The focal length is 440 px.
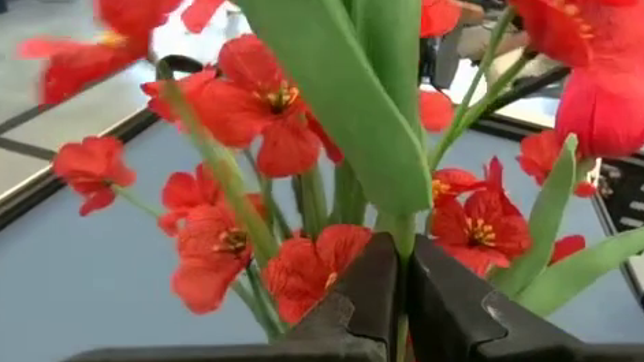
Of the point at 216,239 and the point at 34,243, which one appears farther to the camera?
the point at 34,243

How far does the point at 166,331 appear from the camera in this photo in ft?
1.399

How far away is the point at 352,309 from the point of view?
0.068 metres

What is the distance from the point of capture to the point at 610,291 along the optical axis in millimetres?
538

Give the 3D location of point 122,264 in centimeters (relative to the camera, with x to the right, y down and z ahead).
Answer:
(-20.8, 8.8, 48.4)

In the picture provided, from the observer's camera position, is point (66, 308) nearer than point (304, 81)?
No

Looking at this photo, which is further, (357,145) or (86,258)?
(86,258)

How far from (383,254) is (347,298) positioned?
22mm

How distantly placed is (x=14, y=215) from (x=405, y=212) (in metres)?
0.547

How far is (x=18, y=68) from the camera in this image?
8.205ft

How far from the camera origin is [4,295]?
0.435m

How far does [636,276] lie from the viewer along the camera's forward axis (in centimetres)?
56.7

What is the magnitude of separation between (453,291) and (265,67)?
0.079 metres

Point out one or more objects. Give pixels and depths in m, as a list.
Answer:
- green stem (397, 221): 0.099 m

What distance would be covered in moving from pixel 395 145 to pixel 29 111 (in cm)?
253.1

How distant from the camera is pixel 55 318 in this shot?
42.2 centimetres

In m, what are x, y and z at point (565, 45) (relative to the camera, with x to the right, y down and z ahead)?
(0.071, -0.039, 0.122)

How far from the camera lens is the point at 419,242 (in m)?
0.098
